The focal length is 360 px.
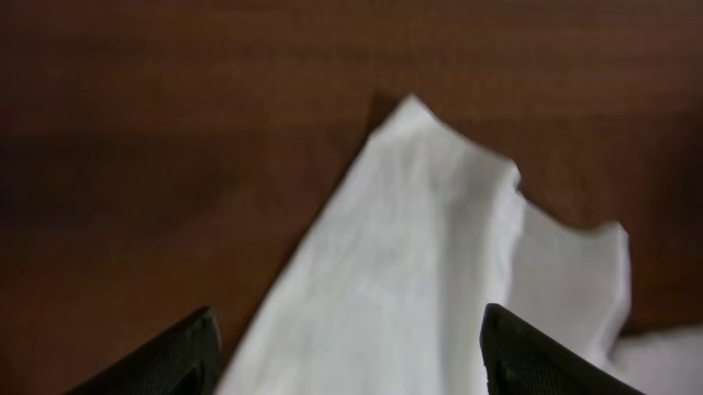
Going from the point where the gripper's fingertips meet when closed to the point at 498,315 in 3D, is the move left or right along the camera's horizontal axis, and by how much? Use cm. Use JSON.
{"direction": "right", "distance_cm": 3.6}

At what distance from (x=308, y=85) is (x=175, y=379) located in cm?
15.9

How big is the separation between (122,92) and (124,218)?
64 mm

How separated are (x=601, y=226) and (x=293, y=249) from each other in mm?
189

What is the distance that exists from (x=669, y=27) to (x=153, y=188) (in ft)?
1.176

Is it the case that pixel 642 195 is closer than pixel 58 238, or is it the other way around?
pixel 58 238

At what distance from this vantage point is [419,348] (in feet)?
0.611

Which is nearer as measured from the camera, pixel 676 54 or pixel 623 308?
pixel 623 308

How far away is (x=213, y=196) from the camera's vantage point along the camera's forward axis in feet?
0.584

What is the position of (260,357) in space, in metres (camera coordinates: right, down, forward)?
(-0.044, 0.076, 0.171)

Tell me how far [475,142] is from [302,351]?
151 millimetres

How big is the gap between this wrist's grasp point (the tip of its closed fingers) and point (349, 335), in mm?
92

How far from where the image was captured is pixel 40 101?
0.169 m

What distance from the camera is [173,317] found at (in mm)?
166

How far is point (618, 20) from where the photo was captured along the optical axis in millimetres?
249

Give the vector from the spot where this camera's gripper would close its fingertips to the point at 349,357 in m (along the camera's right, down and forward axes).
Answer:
(-0.001, 0.046, 0.083)

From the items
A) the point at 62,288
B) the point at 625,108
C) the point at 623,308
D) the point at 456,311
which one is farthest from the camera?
the point at 625,108

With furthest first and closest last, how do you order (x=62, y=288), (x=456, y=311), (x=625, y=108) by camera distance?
(x=625, y=108), (x=456, y=311), (x=62, y=288)

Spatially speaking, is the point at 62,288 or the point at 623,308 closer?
the point at 62,288

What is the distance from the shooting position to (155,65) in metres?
0.182

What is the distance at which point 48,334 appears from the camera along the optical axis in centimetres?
15.6

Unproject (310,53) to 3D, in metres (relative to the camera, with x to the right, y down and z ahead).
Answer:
(-0.024, -0.082, 0.200)

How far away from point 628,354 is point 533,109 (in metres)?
0.158

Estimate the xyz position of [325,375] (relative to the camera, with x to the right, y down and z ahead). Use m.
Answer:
(-0.013, 0.088, 0.175)

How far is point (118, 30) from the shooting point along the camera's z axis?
0.181 m

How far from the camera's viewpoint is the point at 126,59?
180 mm

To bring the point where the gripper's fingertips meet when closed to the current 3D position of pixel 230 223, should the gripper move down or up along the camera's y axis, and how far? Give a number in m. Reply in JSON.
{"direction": "up", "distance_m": 0.021}
